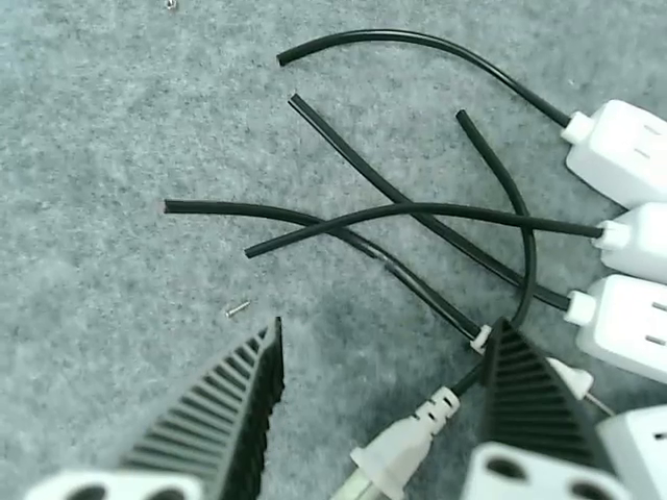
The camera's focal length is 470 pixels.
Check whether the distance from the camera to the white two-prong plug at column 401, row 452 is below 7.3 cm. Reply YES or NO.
NO
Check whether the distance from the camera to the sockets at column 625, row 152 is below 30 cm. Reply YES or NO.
YES
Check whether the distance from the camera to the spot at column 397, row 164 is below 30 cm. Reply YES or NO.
YES
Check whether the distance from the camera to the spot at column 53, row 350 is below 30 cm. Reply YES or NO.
YES
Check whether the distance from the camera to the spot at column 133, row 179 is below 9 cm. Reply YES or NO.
NO
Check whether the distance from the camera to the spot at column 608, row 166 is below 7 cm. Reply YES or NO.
NO
